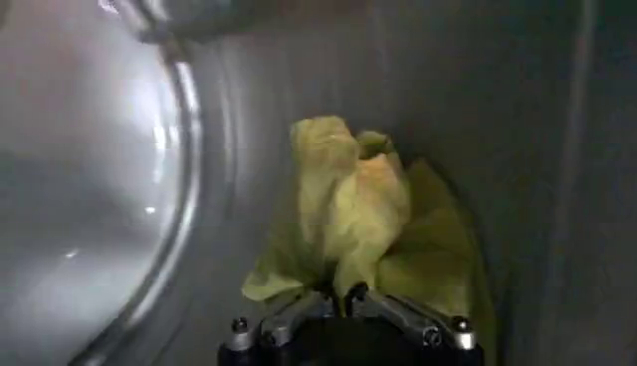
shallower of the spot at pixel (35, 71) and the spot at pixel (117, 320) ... The spot at pixel (35, 71)
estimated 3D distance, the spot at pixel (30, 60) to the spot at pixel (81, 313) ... 32.4 cm
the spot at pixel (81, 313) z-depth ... 44.0 cm
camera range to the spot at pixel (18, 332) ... 40.4 cm
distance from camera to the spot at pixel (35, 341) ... 41.2 cm
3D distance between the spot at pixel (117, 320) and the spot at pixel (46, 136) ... 26.3 cm
